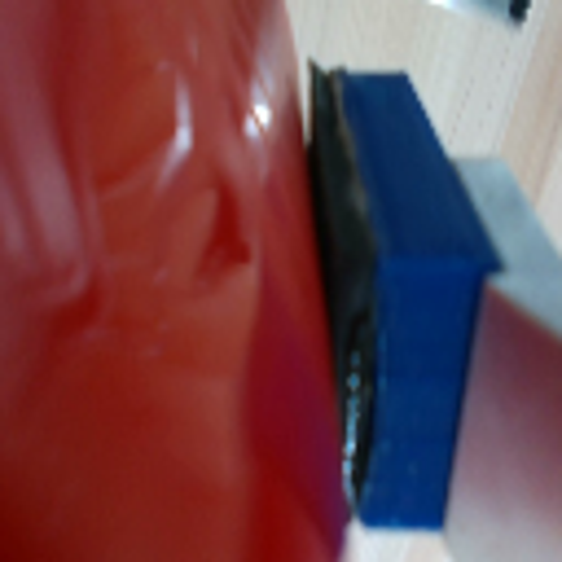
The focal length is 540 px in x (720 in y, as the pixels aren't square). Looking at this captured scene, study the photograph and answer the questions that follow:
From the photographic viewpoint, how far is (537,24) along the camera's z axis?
0.890 ft

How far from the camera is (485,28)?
0.28m

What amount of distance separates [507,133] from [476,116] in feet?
0.06

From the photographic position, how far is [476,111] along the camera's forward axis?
0.958 ft

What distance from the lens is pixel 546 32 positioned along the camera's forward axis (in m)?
0.27

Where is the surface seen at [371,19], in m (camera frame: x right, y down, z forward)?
(0.045, -0.098, 0.275)

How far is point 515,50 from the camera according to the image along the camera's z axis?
276 millimetres

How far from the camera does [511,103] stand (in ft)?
0.95

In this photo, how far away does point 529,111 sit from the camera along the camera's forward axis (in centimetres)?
29.1

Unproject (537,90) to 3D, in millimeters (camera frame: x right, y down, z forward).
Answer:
(133, -74, 284)

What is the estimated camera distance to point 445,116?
294 millimetres

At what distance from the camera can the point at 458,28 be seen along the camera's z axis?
0.902ft

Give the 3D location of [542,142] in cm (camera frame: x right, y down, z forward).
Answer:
(14.2, -5.6, 29.8)
